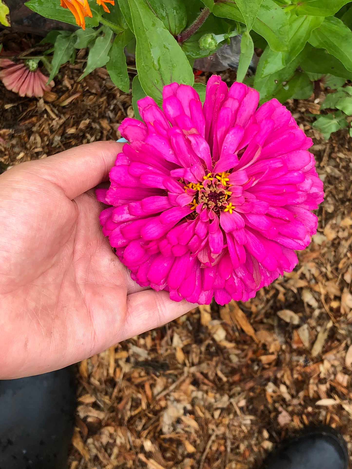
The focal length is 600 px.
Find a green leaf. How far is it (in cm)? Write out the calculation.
Position in the image: (294, 45)
Opposite edges: (260, 76), (315, 16)
Span in the image = sqrt((315 - 260)^2 + (76 - 16)^2) = 81 px
Real span: about 6.2 cm
Distance from the camera = focal length * real span / span in the image = 600 * 6.2 / 81 = 45.9 cm
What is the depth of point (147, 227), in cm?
39.4
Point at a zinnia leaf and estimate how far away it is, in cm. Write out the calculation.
Position in the image: (119, 61)
Opposite edges: (118, 87), (121, 32)
Span in the image = sqrt((121 - 118)^2 + (87 - 32)^2) = 55 px
Real span: about 4.5 cm
Distance from the camera = focal length * real span / span in the image = 600 * 4.5 / 55 = 49.1 cm
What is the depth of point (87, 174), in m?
0.457
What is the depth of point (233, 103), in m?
0.395
